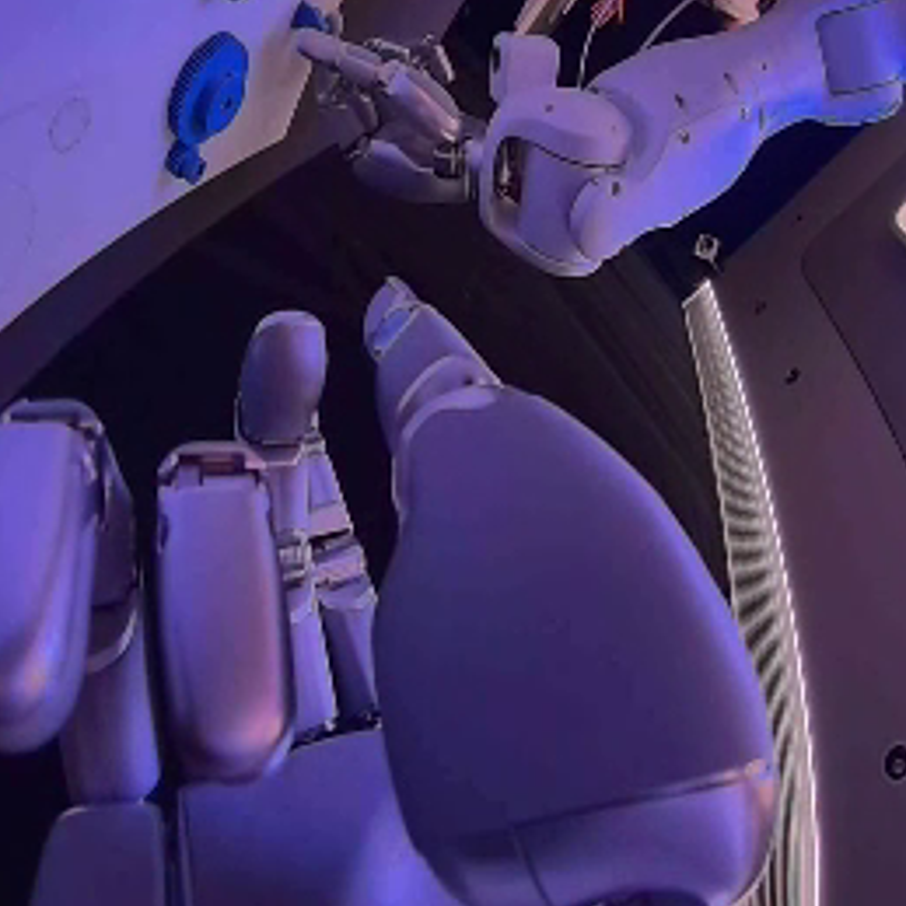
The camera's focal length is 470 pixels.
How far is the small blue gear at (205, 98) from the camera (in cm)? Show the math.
Real size ≈ 7.4 cm
Edges: (170, 169), (234, 41)
Apparent size = √((234 − 170)² + (169 − 41)²) = 143 px
Distance from the camera = focal length × real size ÷ apparent size = 470 × 7.4 ÷ 143 = 24.3 cm
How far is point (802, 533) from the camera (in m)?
1.27
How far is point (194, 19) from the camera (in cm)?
18.9
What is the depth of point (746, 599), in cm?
133.7
